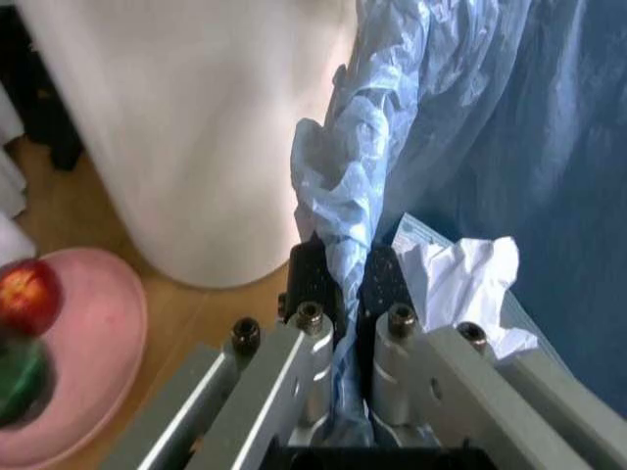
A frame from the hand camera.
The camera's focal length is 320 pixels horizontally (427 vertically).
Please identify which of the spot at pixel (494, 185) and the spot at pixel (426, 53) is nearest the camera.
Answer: The spot at pixel (426, 53).
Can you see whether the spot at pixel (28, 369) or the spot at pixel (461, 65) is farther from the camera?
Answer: The spot at pixel (28, 369).
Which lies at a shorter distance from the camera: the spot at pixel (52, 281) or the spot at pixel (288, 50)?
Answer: The spot at pixel (288, 50).
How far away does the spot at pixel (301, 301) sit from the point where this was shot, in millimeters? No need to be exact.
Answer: 102 mm.
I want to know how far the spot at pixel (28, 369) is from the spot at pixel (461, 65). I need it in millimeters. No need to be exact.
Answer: 467 mm.
